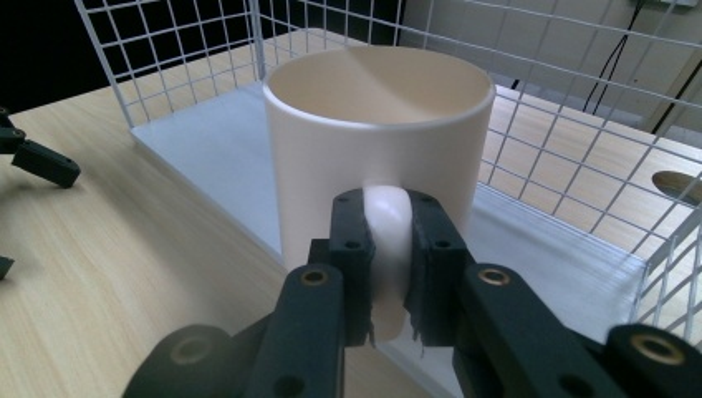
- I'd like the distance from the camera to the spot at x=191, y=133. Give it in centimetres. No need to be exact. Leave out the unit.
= 33
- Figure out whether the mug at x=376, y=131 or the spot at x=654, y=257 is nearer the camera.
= mug at x=376, y=131
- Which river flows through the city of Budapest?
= The Danube flows through Budapest.
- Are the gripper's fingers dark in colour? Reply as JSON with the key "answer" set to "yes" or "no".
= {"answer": "yes"}
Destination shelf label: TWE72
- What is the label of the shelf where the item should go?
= TWE72
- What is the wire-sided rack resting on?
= A light wooden tabletop
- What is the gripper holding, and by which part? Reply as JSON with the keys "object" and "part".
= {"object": "mug", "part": "handle"}
